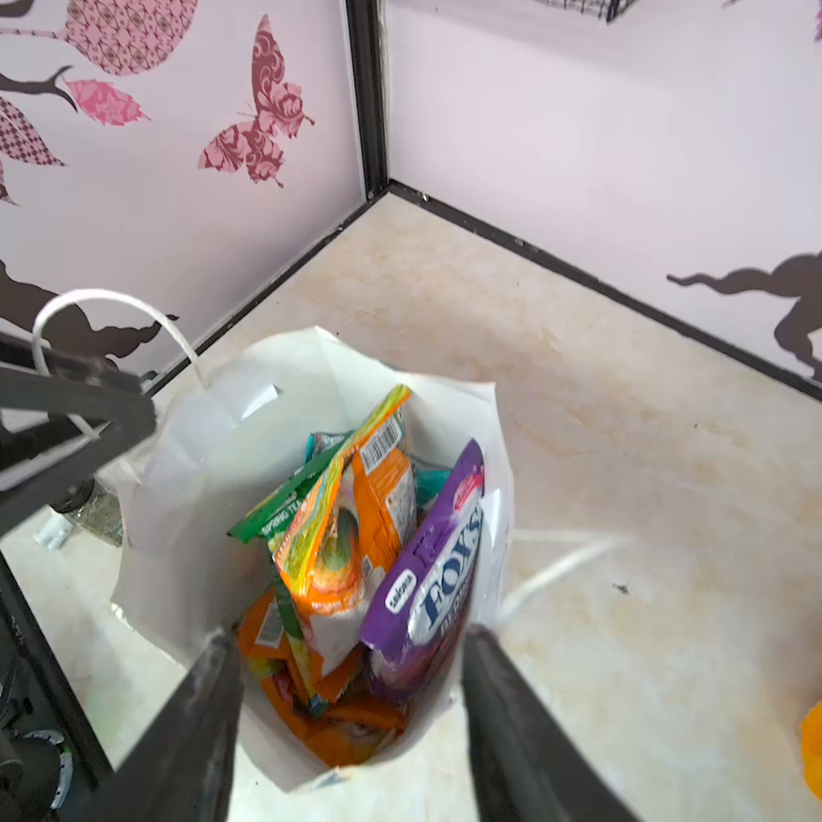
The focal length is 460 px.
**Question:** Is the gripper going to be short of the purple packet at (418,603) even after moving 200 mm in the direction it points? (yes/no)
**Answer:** No.

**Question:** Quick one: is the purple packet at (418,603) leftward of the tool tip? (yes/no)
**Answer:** No.

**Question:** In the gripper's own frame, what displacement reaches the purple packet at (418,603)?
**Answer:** 41 mm to the right, then 124 mm down, then 114 mm forward.

